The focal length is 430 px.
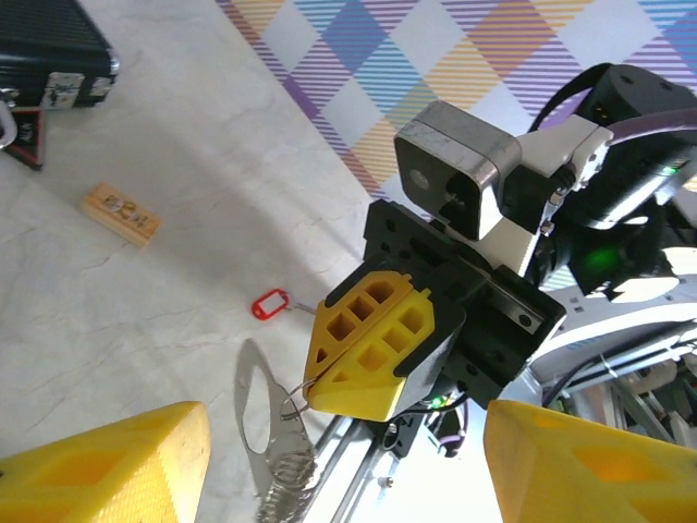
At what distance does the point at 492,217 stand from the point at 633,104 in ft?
0.307

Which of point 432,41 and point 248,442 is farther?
point 432,41

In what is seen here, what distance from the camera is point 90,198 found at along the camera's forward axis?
0.346m

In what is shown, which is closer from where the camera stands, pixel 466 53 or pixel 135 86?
pixel 135 86

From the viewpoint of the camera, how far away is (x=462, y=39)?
64.5 centimetres

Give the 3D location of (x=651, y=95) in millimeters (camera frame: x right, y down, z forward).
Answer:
(142, -77, 195)

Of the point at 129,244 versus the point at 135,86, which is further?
the point at 135,86

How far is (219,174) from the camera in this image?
48.7 cm

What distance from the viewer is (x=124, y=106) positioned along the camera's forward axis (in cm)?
44.3

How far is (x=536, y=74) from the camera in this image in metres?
0.621

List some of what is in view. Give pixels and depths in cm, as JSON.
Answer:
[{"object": "small red-tagged silver key", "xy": [269, 304], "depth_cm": 43.4}, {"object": "tabletop", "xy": [164, 316], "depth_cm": 35.2}]

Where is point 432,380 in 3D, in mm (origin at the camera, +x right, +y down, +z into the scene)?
(42, 54, 196)

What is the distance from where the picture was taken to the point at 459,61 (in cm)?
65.8

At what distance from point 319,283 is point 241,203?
13.0cm

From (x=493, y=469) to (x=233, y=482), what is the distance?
284 millimetres

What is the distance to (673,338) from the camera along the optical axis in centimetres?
63.4

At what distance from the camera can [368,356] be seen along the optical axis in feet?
0.572

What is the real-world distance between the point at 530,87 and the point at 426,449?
527mm
